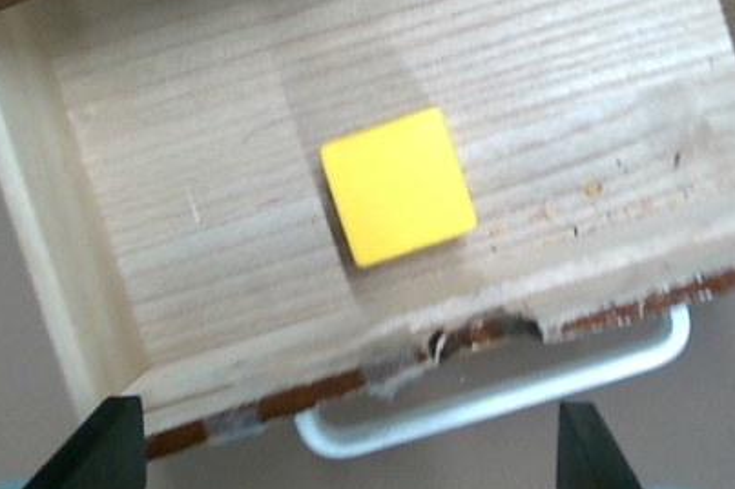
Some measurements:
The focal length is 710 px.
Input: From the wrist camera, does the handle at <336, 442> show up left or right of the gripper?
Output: Left
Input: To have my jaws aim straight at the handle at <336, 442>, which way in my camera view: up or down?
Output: Down
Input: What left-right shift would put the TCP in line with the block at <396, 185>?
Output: 0.4 inches right
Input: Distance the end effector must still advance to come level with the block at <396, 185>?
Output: 4.3 inches
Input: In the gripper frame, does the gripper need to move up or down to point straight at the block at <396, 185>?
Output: Up
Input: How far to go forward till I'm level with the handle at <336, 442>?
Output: 4.8 inches
